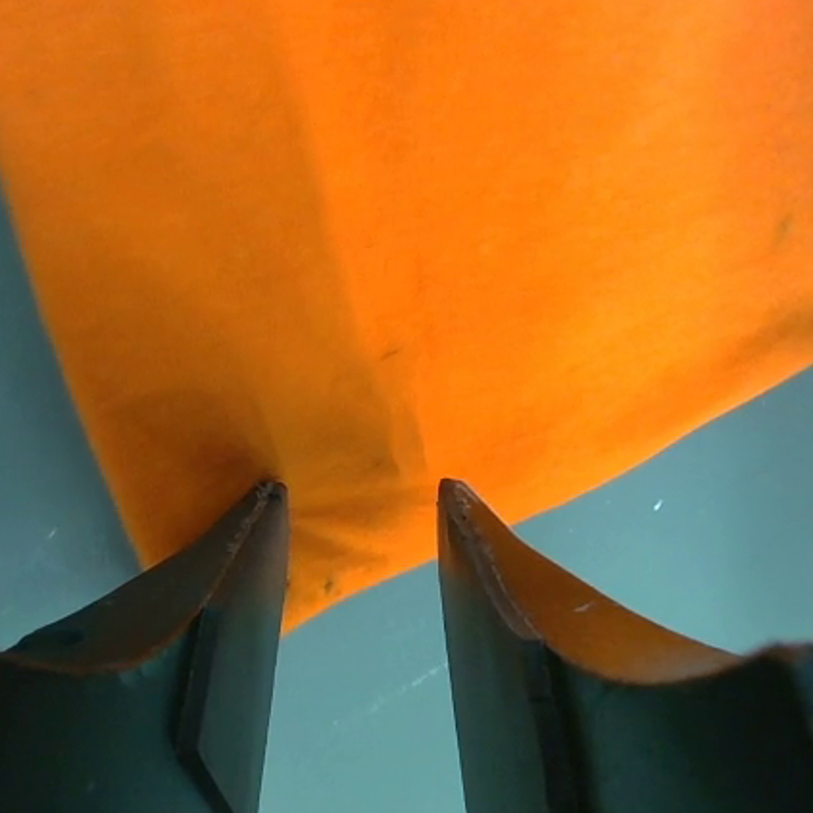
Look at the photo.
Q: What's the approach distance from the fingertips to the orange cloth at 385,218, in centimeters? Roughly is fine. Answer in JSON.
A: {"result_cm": 3}
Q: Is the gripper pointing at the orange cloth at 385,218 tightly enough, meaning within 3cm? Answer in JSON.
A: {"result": false}
